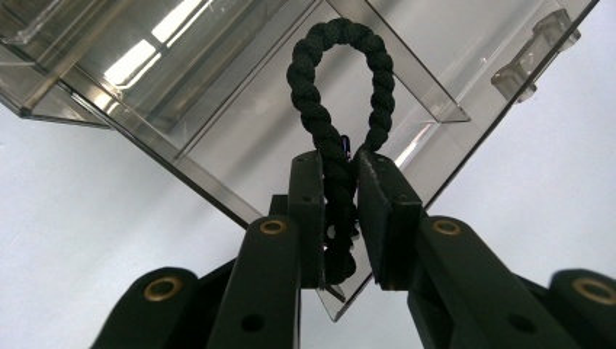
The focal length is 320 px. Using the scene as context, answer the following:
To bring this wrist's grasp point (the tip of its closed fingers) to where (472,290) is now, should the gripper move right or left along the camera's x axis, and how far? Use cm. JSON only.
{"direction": "right", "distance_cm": 1.9}

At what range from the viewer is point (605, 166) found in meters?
0.21

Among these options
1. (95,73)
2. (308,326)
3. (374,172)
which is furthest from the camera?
(308,326)

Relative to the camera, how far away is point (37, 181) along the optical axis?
15.9cm

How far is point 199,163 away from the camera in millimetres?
171

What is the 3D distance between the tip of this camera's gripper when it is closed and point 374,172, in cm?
2.4

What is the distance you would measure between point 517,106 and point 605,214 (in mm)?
102

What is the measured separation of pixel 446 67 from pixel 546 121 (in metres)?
0.08

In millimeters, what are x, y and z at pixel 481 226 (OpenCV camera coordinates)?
(113, 34, 202)

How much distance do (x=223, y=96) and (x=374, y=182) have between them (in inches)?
4.51

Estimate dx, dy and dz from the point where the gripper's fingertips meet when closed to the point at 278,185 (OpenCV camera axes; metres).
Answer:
(-0.027, 0.000, 0.067)

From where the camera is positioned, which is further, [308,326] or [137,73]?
[308,326]

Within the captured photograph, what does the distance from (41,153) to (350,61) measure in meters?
0.17

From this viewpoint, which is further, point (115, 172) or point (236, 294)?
point (115, 172)

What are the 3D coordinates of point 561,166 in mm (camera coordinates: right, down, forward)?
(171, -5, 208)

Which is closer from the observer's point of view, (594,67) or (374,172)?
(374,172)

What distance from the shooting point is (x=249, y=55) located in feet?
0.56

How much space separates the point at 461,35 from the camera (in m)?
0.19

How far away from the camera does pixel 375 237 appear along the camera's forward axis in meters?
0.08

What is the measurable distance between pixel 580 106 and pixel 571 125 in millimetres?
14

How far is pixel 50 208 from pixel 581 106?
1.068ft

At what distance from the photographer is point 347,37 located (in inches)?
3.61

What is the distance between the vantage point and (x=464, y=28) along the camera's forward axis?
0.621 feet

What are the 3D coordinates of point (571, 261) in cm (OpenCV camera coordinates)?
(18.2, 6.0, 21.5)

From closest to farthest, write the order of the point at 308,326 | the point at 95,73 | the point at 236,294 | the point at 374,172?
the point at 236,294
the point at 374,172
the point at 95,73
the point at 308,326

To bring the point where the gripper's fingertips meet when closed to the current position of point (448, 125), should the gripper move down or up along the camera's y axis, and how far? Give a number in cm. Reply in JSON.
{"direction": "up", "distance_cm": 2.5}

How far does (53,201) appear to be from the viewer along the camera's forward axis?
161 mm
